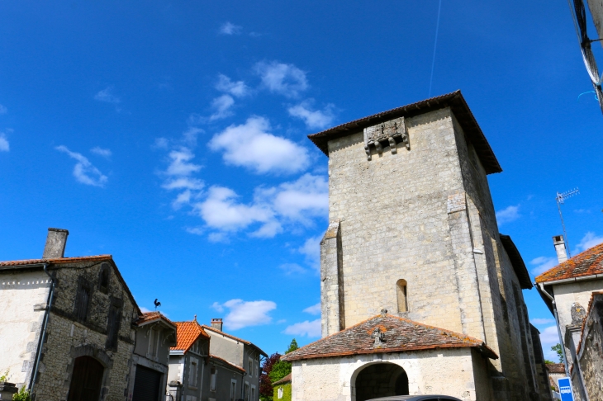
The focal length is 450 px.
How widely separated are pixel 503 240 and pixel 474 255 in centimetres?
559

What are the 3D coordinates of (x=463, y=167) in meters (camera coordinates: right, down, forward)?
(6.03, -1.24, 16.83)

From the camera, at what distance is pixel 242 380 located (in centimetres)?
2773

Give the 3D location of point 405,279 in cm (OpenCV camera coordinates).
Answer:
(364, 274, 1576)

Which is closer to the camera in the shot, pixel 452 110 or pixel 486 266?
pixel 486 266

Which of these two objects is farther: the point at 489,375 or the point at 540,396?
the point at 540,396

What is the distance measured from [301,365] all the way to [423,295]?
543 centimetres

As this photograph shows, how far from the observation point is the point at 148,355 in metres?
16.7

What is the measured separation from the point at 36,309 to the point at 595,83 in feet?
40.8

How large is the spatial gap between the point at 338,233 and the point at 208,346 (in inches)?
410

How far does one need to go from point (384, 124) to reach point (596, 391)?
12450 millimetres

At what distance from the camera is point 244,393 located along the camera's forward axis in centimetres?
2789

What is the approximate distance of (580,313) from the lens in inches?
406

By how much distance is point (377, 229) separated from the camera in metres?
17.0

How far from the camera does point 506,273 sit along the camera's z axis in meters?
17.7

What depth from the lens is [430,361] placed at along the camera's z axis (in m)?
10.7

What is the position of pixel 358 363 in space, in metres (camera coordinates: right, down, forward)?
(1.43, 4.07, 11.30)

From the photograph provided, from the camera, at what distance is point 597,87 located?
4.18 meters

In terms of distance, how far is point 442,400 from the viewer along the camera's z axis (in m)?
7.10

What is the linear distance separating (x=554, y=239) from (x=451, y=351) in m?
11.5

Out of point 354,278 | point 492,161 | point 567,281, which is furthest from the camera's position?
point 492,161

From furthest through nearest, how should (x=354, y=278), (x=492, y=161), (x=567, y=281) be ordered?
(x=492, y=161) → (x=354, y=278) → (x=567, y=281)

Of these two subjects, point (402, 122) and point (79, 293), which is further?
point (402, 122)
